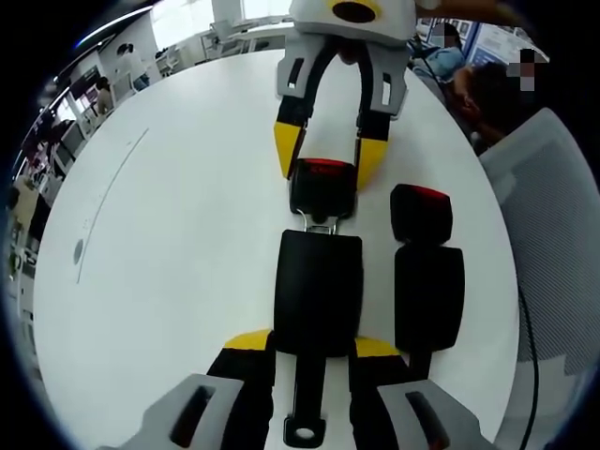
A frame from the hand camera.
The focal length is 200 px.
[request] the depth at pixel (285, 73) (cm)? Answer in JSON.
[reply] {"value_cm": 11}
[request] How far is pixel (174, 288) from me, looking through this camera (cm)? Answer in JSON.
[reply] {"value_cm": 13}
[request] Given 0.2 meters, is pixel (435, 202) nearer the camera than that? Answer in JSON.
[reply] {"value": true}
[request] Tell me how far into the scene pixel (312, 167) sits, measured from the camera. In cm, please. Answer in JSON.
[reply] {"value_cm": 15}
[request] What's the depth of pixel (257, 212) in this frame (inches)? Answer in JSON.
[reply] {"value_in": 6}
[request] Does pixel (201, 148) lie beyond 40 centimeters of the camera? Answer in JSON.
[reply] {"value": false}
